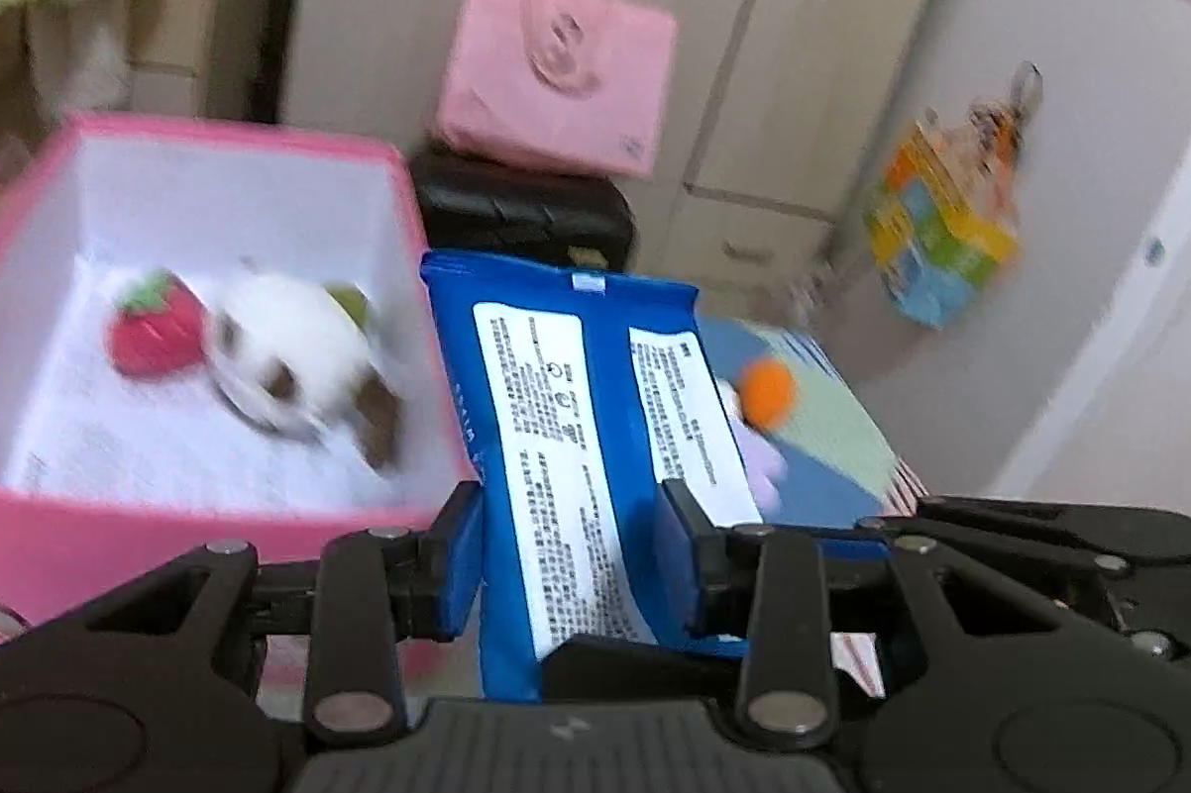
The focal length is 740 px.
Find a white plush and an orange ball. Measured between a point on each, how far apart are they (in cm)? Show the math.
White plush: at (285, 351), depth ≈ 32.4 cm
Orange ball: at (764, 387), depth ≈ 47.4 cm
Difference across the image ≈ 26.1 cm
Depth difference = 47.4 - 32.4 = 15.0 cm
Total distance = sqrt(difference across the image^2 + depth difference^2) = sqrt(26.1^2 + 15.0^2) = 30.1 cm
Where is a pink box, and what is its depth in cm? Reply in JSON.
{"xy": [32, 476], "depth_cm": 27.1}
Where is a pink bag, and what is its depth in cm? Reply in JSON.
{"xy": [560, 74], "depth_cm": 100.2}
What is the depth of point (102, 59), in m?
0.97
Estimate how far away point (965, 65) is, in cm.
106.5
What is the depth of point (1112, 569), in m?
0.13
